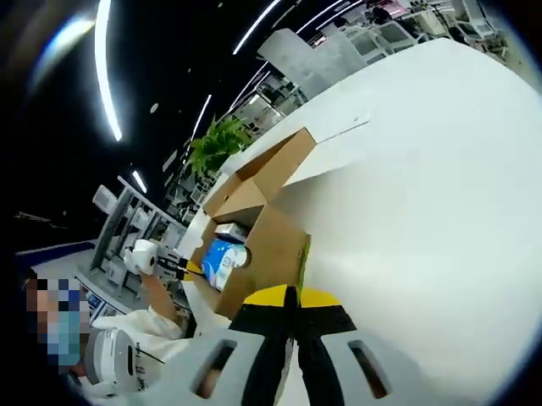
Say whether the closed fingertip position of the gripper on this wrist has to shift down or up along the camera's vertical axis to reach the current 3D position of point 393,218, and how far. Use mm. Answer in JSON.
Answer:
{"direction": "up", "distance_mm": 41}

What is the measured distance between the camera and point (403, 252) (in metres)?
0.148

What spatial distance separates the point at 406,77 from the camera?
0.305 m

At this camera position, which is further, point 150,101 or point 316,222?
point 150,101

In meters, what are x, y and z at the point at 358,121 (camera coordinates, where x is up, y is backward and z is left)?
(0.206, -0.371, -0.178)

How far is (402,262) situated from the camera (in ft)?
0.470

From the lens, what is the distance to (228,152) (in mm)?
599

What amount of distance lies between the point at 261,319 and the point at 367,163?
0.908 ft

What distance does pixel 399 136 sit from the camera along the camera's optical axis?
0.239m

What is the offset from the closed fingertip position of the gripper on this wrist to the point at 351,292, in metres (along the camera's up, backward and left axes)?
(-0.038, -0.040, -0.060)

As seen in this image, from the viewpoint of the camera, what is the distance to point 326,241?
242 mm

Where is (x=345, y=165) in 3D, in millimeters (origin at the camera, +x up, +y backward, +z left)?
(76, -315, -112)

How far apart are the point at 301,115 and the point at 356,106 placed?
1.554 ft

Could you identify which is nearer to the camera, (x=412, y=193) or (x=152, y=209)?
(x=412, y=193)

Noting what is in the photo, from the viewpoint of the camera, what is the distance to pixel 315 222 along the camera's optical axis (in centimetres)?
28.6

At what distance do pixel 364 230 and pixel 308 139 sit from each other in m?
0.179

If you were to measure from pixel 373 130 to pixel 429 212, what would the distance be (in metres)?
0.228

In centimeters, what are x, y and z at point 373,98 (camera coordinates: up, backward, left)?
(29.4, -37.6, -24.2)

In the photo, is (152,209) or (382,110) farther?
(152,209)

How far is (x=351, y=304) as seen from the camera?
0.158 meters

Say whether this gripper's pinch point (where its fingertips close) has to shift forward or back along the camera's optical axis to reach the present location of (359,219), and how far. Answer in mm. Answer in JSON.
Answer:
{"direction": "forward", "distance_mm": 93}

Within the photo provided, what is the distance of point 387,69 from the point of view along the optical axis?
419mm

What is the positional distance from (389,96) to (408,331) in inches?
18.39

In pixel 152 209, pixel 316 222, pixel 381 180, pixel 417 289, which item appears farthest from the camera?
pixel 152 209

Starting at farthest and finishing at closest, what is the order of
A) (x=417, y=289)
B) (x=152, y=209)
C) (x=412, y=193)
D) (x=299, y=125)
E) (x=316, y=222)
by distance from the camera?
(x=152, y=209), (x=299, y=125), (x=316, y=222), (x=412, y=193), (x=417, y=289)

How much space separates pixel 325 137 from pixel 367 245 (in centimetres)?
35.2

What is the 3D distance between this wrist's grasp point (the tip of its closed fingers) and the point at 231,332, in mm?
78
